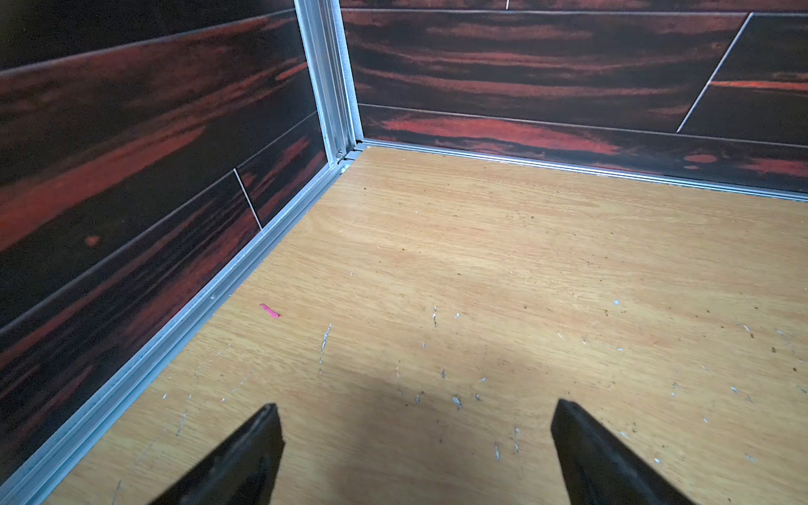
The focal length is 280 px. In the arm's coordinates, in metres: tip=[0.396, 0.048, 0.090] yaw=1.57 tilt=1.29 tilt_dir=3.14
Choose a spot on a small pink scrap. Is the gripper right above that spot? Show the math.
Small pink scrap: pixel (270, 311)
Where the gripper would land: (413, 480)
Offset right in the image ≈ -0.119 m
Offset up in the image ≈ 0.109 m
Image right, in the arm's axes = (cos(yaw), sin(yaw)) = (cos(1.57), sin(1.57)) = (0.001, 1.000)
Image up, in the arm's axes = (-sin(yaw), cos(yaw)) = (-1.000, 0.001)
Move = offset right × image right + offset up × image up = -0.119 × (0.001, 1.000) + 0.109 × (-1.000, 0.001) = (-0.109, -0.119) m
New position = tip + move = (0.396, 0.048) + (-0.109, -0.119) = (0.287, -0.071) m
Distance to move = √((-0.109)² + (-0.119)²) = 0.161 m
Lined up (within 0.02 m)? 0.161 ≥ 0.02, so no
